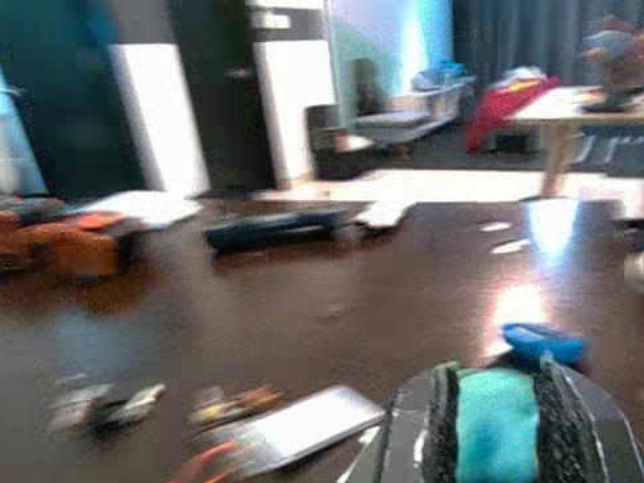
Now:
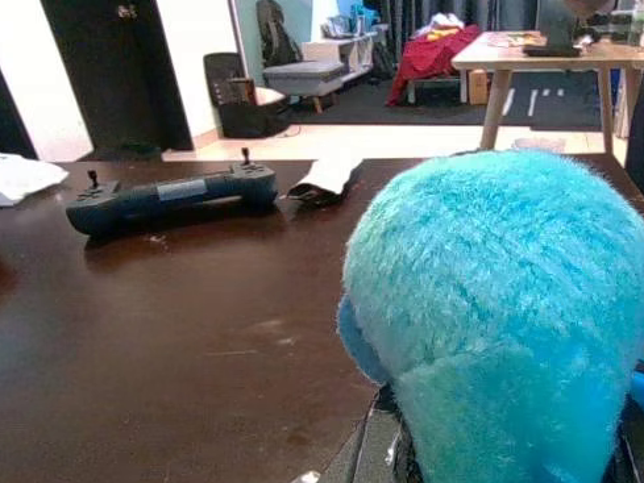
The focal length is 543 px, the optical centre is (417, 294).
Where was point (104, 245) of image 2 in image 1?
[226, 256]
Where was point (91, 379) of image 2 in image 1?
[220, 331]
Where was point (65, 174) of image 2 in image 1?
[199, 207]
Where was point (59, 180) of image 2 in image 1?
[195, 212]
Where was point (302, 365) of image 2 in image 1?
[346, 330]
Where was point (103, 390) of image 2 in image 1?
[227, 336]
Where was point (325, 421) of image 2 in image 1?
[354, 358]
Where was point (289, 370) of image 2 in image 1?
[337, 332]
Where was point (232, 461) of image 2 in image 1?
[298, 372]
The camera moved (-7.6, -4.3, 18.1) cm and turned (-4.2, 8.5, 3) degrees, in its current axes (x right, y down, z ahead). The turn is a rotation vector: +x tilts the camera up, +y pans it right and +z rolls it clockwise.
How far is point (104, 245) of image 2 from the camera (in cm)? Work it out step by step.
In image 1: (226, 256)
Lens distortion: small
Corrected for the turn = (226, 256) rotated by (4.2, -8.5, -3) degrees = (125, 225)
Shift in x = 125 - 104 = 21 px
Pixels from centre = 125 - 417 = -292 px
Depth = (focal length · move right - pixels from centre · move ahead) / shift = (543 · (-7.6) - (-292) · 18.1) / 21 = (-4126.8 - (-5285.2)) / 21 = 1158.4 / 21 = 55.2 cm
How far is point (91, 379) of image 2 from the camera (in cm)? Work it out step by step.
In image 1: (220, 331)
Lens distortion: small
Corrected for the turn = (220, 331) rotated by (4.2, -8.5, -3) degrees = (125, 305)
Shift in y = 305 - 379 = -74 px
Pixels from centre = 305 - 294 = 11 px
Depth = (focal length · move down - pixels from centre · move ahead) / shift = (543 · (-4.3) - 11 · 18.1) / (-74) = (-2334.9 - 199.1) / (-74) = -2534 / (-74) = 34.2 cm
